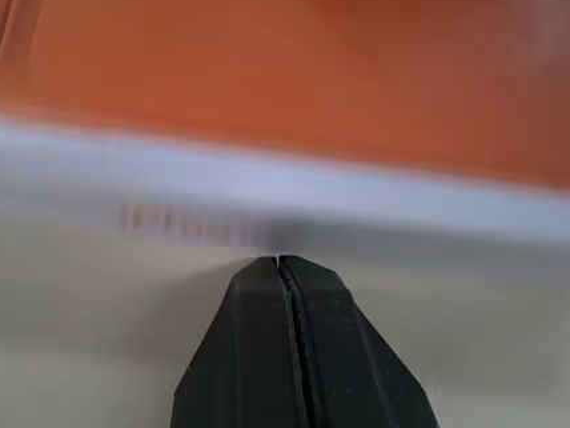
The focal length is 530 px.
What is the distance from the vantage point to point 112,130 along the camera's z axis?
0.249ft

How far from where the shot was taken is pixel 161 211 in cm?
8.3

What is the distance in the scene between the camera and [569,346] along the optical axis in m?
0.106

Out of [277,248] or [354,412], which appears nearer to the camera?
[354,412]

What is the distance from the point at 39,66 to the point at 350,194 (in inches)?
2.01

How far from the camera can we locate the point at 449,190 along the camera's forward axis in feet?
0.269

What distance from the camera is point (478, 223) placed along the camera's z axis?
82 millimetres

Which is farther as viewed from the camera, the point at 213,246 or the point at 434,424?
the point at 213,246

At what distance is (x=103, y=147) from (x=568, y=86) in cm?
7.5

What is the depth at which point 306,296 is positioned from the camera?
0.241ft

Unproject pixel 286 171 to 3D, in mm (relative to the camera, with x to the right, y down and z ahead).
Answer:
(0, -6, 80)

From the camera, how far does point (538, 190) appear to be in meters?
0.084

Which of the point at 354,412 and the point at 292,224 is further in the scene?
the point at 292,224

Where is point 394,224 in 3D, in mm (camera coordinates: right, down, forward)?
(17, 2, 82)

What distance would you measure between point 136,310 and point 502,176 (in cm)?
6.3

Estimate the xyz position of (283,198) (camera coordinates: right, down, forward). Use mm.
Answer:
(0, -2, 79)

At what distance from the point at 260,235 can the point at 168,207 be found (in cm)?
1.6

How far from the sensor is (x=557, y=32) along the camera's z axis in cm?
9.3

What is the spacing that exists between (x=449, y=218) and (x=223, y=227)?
35 millimetres

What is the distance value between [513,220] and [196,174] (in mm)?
48

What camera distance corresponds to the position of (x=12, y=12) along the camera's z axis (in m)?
0.078
